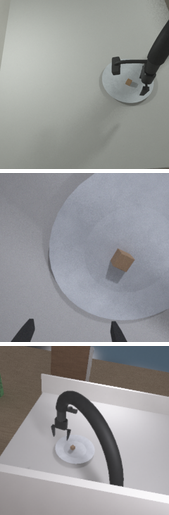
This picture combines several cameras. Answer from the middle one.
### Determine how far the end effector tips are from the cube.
10.8 cm

